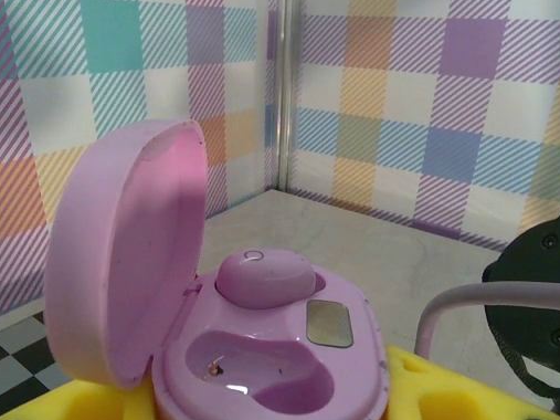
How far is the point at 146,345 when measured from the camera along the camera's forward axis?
0.238 ft

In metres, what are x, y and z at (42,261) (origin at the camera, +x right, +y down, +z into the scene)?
(-0.304, 0.066, 0.543)

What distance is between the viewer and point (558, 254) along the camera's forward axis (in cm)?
16.7

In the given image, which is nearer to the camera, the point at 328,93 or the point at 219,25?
the point at 219,25

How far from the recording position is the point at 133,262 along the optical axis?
2.98 inches

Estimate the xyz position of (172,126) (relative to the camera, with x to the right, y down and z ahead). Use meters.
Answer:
(-0.018, -0.014, 0.074)

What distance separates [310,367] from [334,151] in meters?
0.838

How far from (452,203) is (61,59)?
0.659 meters

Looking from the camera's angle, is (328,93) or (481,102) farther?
(328,93)

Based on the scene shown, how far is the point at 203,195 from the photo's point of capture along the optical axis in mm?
103

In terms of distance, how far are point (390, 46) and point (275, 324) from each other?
0.777m

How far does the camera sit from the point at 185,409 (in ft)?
0.197

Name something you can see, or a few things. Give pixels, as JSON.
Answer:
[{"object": "lilac charging case", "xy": [265, 398]}]

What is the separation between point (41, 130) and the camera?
0.505 metres

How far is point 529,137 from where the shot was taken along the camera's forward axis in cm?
69.1

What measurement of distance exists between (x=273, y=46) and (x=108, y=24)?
14.98 inches

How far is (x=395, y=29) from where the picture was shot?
753 mm

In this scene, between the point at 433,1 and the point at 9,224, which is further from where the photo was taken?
the point at 433,1
